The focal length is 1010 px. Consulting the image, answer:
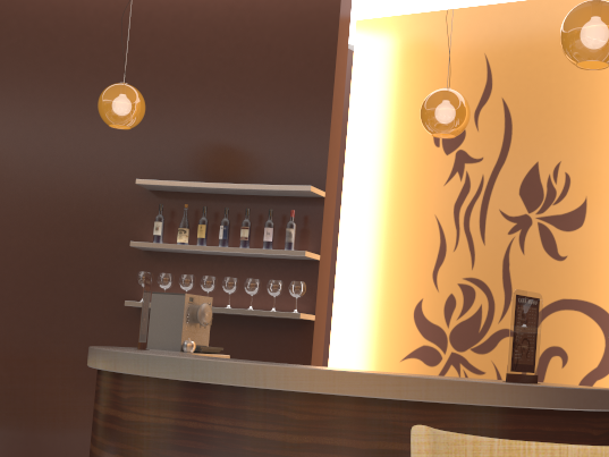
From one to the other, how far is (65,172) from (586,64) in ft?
14.3

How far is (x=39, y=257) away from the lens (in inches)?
297

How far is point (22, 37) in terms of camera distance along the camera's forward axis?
25.4ft

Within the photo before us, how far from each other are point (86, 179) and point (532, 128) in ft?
10.7

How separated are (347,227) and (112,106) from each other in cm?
220

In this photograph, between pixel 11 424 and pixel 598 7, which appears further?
pixel 11 424

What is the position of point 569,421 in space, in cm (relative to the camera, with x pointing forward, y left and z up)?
(437, -118, -86)

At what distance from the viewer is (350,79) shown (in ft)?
29.2

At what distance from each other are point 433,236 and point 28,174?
302cm

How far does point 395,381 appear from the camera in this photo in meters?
4.04

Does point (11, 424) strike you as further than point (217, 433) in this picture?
Yes

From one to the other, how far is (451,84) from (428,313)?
1.72m

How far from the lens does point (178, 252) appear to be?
7.37 metres

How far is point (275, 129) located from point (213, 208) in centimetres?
72

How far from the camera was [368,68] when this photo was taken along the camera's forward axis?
26.2 feet

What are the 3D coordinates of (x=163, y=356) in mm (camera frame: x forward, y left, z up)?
(4388, 609, -558)

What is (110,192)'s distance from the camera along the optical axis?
24.8 feet

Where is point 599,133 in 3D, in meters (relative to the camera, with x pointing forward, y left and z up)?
(6.83, -2.02, 0.65)

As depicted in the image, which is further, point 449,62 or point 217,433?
point 449,62

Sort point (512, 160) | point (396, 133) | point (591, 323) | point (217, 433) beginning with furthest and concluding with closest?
point (396, 133)
point (512, 160)
point (591, 323)
point (217, 433)

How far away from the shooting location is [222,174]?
7.39 meters

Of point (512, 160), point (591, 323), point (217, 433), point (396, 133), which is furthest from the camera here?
point (396, 133)

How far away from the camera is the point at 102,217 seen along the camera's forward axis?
24.7 ft
